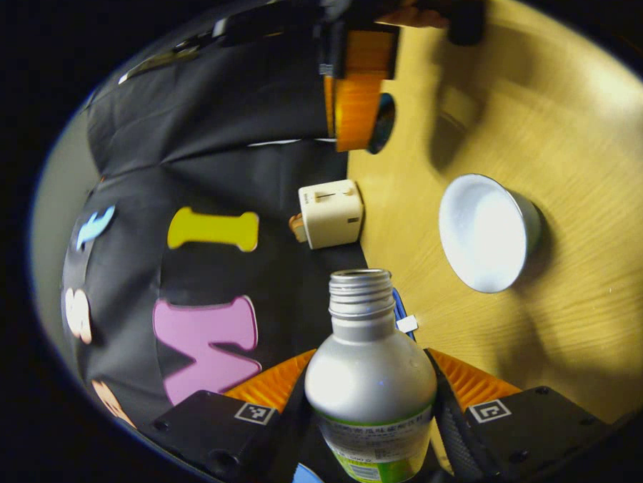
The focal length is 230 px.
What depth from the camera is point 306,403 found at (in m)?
0.081

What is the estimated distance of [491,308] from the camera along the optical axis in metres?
0.138

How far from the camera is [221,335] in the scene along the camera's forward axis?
347 millimetres

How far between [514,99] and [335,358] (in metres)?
0.195

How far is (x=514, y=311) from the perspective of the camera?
0.366 feet

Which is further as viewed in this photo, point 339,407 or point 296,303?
point 296,303

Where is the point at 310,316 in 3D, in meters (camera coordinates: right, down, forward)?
(-0.025, 0.157, 0.404)

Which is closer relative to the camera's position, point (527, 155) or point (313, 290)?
point (527, 155)

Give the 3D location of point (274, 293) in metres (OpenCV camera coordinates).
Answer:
(-0.094, 0.112, 0.427)

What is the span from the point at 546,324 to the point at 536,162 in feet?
0.382

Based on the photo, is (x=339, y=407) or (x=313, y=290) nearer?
(x=339, y=407)

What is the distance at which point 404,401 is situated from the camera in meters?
0.065

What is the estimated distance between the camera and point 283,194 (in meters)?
0.642

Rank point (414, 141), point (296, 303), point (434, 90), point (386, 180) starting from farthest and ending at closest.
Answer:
point (296, 303) → point (386, 180) → point (414, 141) → point (434, 90)

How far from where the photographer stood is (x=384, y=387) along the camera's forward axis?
0.070m

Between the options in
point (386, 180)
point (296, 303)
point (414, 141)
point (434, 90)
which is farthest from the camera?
point (296, 303)

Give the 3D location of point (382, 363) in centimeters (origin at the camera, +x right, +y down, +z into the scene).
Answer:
(2.3, 5.7, 7.9)

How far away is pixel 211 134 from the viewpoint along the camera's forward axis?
0.595m

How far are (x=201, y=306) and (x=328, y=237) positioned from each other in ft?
1.013

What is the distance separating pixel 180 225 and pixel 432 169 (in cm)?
56.8

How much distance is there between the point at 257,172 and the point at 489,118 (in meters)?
0.618

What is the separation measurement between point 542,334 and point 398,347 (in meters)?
0.107

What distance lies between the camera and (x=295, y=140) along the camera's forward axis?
2.091ft
